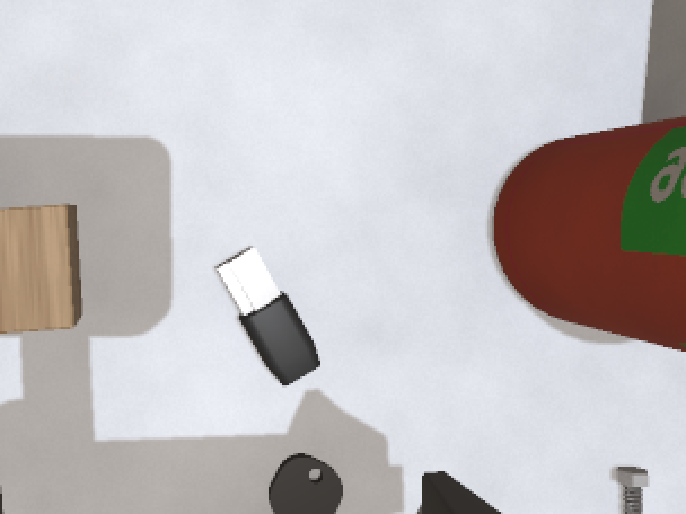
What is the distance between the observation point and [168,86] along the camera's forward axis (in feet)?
0.794

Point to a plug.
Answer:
(269,318)

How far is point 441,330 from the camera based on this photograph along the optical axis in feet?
0.862

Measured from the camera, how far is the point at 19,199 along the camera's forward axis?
23.5 centimetres

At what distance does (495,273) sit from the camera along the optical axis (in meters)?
0.265

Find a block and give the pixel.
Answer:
(12, 269)

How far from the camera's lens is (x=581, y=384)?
27.2 centimetres

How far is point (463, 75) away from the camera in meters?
0.261
